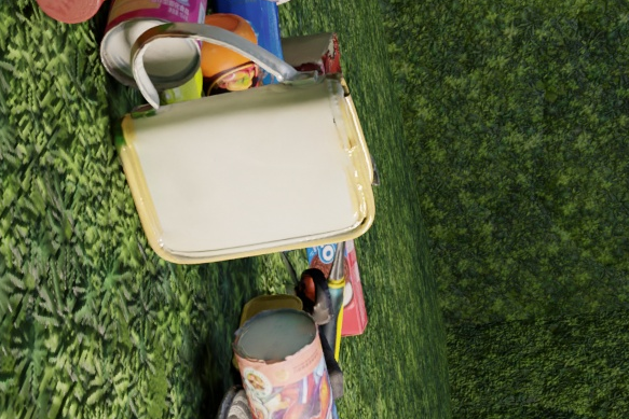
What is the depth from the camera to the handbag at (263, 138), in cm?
67.6
